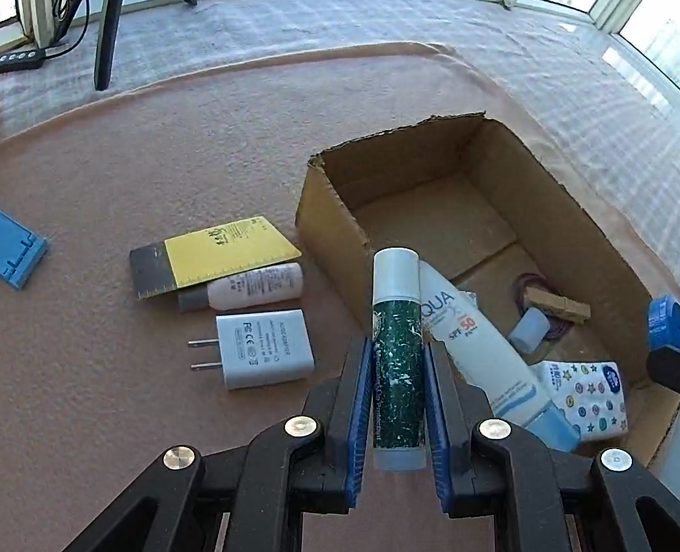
[request] Distance of the point at <245, 419> from the lens?
[reply] approx. 19.6 cm
[request] State how much farther from the camera the point at <493, 99> is than the point at <474, 255>.
[reply] approx. 14.2 cm
[request] Of the point at <412, 522> and the point at <570, 278>, which sits deeper in the scene?
[reply] the point at <570, 278>
